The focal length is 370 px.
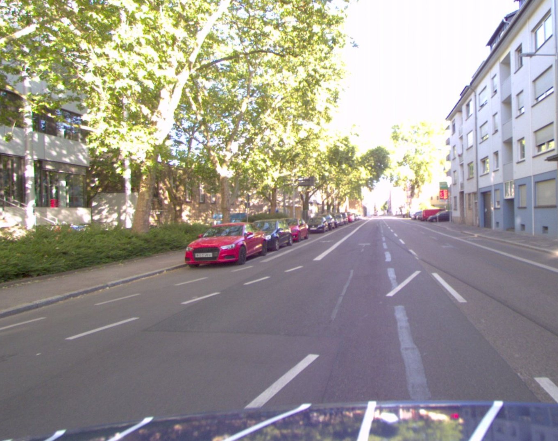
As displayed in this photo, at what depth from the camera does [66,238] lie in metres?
14.1

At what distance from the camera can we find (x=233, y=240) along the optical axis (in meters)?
13.4

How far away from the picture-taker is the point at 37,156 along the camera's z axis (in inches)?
1109

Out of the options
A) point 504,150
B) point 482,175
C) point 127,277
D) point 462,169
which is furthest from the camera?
point 462,169

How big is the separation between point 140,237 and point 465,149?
98.5 ft

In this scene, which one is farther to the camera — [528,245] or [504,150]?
[504,150]

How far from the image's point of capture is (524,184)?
1903 centimetres

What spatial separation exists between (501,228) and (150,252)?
21507 millimetres

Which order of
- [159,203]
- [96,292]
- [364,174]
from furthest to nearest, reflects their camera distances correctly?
[364,174]
[159,203]
[96,292]

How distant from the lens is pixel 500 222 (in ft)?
77.9

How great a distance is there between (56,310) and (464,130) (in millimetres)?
35119

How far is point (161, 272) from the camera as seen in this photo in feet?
42.8

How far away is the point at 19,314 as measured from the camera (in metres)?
8.43

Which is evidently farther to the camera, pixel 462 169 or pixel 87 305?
pixel 462 169

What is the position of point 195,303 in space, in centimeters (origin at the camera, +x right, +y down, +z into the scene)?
(-151, 166, 818)

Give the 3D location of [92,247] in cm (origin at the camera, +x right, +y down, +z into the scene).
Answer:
(-569, 86, 1412)

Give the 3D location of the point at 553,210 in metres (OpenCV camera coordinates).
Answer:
(13.39, -0.45, 15.50)

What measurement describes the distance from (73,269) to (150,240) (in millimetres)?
3902

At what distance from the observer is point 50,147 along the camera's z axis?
1148 inches

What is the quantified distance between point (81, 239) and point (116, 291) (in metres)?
4.49

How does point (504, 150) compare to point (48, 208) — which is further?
point (48, 208)

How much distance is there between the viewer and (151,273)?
510 inches

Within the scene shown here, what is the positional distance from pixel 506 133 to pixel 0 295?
83.4 ft
